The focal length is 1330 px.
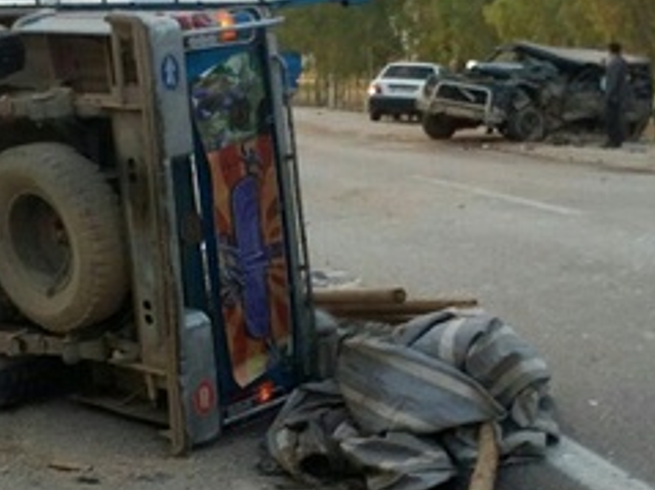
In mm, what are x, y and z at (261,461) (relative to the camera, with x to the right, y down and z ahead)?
(-241, 794, 4909)

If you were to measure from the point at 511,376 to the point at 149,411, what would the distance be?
4.82ft

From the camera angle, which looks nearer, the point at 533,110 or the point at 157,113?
the point at 157,113

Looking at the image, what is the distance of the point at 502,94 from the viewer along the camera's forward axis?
23.6m

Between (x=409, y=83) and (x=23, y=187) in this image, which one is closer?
(x=23, y=187)

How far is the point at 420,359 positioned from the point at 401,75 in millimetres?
31564

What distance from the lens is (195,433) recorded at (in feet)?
16.6

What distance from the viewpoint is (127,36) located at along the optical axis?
4.84m

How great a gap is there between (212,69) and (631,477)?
84.1 inches

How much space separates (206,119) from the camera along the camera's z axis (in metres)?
5.04

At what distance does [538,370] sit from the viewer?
196 inches

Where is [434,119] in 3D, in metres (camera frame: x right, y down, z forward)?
(1.99, -2.35, 24.71)

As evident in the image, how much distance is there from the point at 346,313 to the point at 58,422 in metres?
1.53

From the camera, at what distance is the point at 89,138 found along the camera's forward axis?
5.45 meters

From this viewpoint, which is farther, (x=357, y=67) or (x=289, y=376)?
(x=357, y=67)

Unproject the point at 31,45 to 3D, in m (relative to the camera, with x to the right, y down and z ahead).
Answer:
(-1.21, -0.82, 5.44)

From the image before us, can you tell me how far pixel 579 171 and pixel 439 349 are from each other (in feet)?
40.2

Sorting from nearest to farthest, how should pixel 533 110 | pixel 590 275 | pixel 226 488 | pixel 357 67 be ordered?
pixel 226 488 < pixel 590 275 < pixel 533 110 < pixel 357 67

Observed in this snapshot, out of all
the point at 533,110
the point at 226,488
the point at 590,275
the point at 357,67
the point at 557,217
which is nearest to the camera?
the point at 226,488

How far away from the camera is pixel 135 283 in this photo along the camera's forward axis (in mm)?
5063

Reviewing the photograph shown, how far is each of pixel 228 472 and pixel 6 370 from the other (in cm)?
127

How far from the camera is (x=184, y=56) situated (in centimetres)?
490

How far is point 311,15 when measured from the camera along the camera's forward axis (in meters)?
62.2
